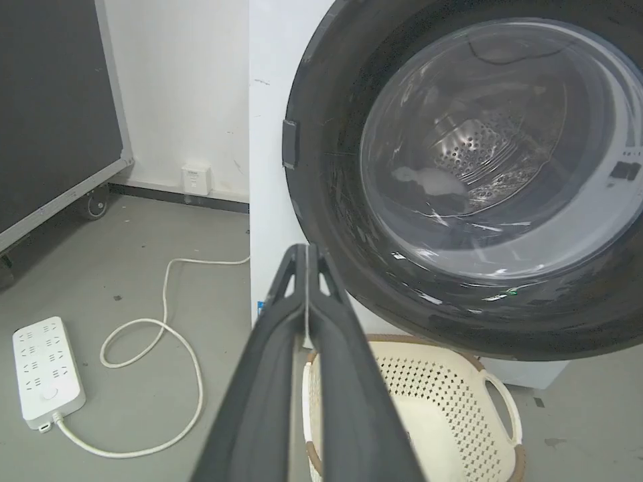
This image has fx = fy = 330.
The depth of point [342, 231] is 48.6 cm.
Behind point [378, 244], at a greater camera distance, sits point [47, 232], by 50.6 cm.
Between point [186, 365] and point [186, 81], the nearer to the camera turns out to be point [186, 365].
From where the picture was taken, point [282, 106] is about 42.6 cm away.
